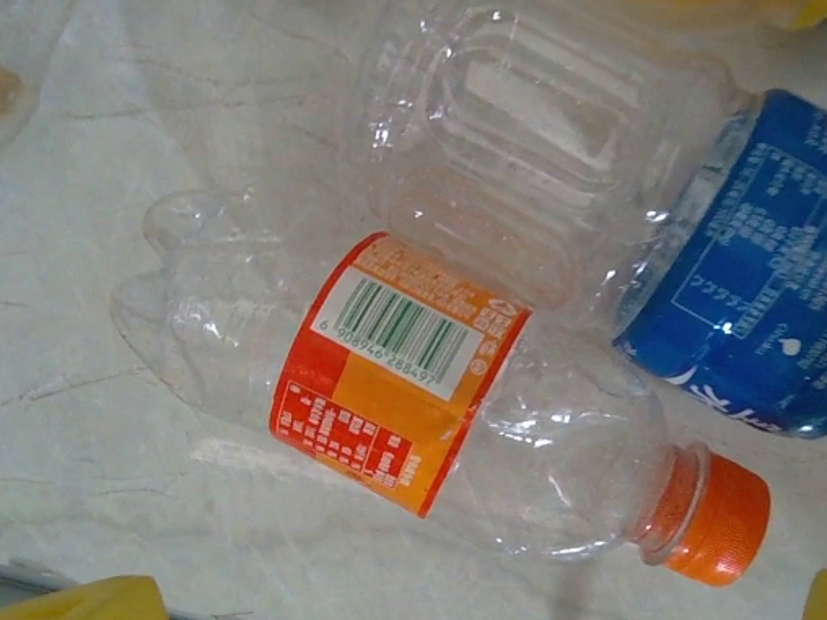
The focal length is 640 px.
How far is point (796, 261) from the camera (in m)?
0.11
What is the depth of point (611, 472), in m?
0.14
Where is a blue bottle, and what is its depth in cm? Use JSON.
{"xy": [806, 280], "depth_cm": 11.2}
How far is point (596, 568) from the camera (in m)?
0.19
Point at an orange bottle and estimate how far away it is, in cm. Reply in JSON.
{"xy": [446, 389], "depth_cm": 13.1}
